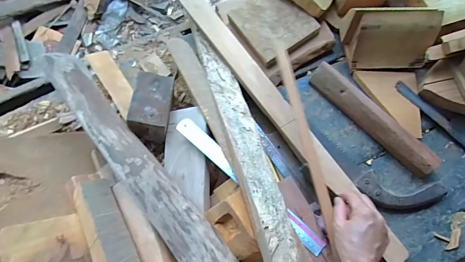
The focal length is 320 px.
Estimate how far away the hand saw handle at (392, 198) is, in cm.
59.1
